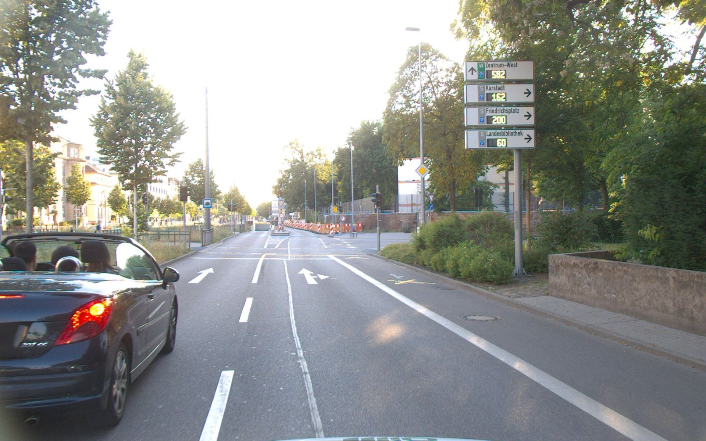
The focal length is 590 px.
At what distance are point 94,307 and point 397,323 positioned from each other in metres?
5.76

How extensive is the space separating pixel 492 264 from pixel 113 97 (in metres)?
15.3

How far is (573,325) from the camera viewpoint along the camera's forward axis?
922cm

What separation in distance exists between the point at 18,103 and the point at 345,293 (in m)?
7.77

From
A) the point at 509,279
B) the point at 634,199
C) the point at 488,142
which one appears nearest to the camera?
the point at 634,199

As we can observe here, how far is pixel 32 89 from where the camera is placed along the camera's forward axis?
1203cm

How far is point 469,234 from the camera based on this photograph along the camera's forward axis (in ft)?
69.1

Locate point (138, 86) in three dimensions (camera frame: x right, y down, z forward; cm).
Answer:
(-785, -444, 2119)

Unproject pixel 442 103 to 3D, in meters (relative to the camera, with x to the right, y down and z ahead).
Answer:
(3.86, -4.98, 27.25)

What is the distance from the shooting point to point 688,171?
30.8 ft

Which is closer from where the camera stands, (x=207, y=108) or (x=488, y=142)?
(x=488, y=142)

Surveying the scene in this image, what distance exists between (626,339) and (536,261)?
353 inches

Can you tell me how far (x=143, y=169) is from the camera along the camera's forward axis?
71.2 feet

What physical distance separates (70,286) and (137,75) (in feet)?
63.5

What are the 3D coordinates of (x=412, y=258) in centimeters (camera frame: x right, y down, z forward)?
(200, 149, 2208)

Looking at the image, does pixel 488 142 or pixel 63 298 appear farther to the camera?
pixel 488 142

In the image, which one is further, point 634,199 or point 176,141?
point 176,141

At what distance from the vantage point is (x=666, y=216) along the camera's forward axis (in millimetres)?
9690

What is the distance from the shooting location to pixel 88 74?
40.1 feet

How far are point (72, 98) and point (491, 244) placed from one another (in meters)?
11.7

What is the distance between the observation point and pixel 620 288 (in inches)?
376

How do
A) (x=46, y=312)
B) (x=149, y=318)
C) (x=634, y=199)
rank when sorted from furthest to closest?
(x=634, y=199) → (x=149, y=318) → (x=46, y=312)

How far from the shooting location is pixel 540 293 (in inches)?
480
